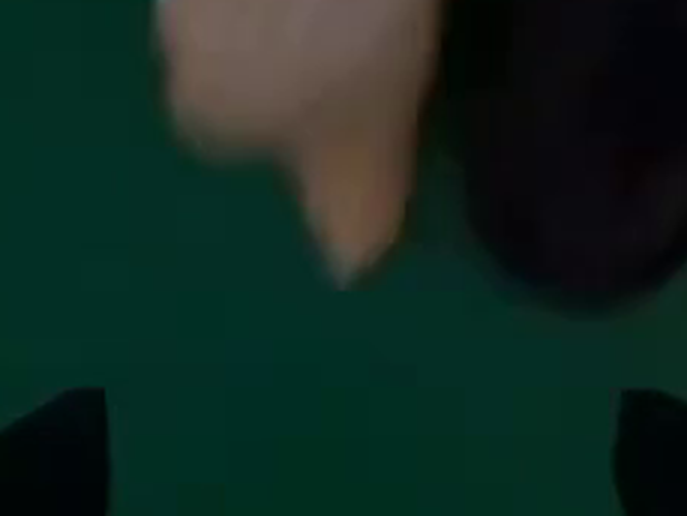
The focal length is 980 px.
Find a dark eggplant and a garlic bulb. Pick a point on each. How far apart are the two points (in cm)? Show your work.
Dark eggplant: at (679, 16), depth ≈ 10.7 cm
Garlic bulb: at (289, 1), depth ≈ 11.1 cm
Difference across the image ≈ 4.3 cm
Depth difference = 11.1 - 10.7 = 0.4 cm
Straight-line distance = sqrt(difference across the image^2 + depth difference^2) = sqrt(4.3^2 + 0.4^2) = 4.3 cm
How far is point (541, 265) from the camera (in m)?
0.127
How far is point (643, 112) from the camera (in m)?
0.113
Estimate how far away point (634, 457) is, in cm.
10.2
